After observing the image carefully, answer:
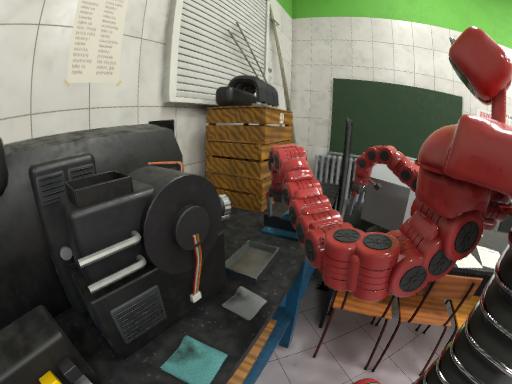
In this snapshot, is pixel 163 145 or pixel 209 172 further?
pixel 209 172

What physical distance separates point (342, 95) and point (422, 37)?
142.7 cm

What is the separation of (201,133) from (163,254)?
3.793 feet

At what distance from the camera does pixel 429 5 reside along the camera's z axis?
5.387 ft

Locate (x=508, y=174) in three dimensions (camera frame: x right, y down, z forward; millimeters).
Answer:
(280, -19, 141)

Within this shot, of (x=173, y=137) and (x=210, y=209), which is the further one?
(x=173, y=137)

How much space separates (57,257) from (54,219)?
102 millimetres

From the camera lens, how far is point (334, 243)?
0.359 meters

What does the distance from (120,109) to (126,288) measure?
2.845 ft

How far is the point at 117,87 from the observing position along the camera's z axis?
859mm

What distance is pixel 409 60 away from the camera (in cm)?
206.6

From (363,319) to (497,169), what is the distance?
1.782m

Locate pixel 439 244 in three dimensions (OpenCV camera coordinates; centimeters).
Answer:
(28.6, 8.2, 27.0)

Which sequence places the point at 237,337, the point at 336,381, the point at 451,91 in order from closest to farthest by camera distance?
the point at 237,337 → the point at 336,381 → the point at 451,91

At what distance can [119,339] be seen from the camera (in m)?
0.379

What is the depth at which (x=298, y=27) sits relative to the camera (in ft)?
8.424

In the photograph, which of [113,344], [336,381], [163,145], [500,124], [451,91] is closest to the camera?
[500,124]

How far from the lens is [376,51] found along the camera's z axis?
2230 millimetres

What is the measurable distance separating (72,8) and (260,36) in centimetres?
173.1

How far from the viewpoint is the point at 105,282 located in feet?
1.121

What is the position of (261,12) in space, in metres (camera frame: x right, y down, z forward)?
(0.054, -1.765, 1.772)

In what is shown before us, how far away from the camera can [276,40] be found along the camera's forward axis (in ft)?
6.874

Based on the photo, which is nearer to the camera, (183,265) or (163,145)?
(183,265)
